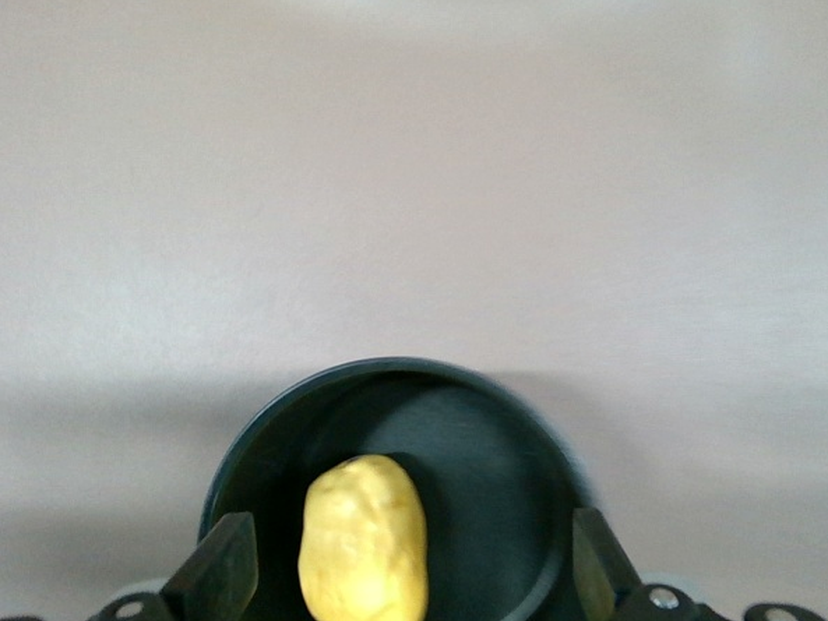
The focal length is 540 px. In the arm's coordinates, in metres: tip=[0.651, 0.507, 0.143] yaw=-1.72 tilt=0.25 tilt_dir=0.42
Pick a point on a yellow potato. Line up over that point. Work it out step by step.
Yellow potato: pixel (363, 550)
Where the gripper would land: (459, 456)
Offset right in the image ≈ -0.037 m
Offset up in the image ≈ -0.033 m
Image right, in the arm's axes = (cos(yaw), sin(yaw)) = (cos(-1.72), sin(-1.72)) = (-0.149, -0.989)
Image up, in the arm's axes = (-sin(yaw), cos(yaw)) = (0.989, -0.149)
Move = offset right * image right + offset up * image up = -0.037 * (-0.149, -0.989) + (-0.033) * (0.989, -0.149) = (-0.027, 0.042) m
Target = tip + move = (0.651, 0.507) + (-0.027, 0.042) = (0.624, 0.549) m
Length of the move = sqrt((-0.027)^2 + 0.042^2) = 0.050 m
Lined up to begin with (within 0.02 m)? 0.050 >= 0.02, so no
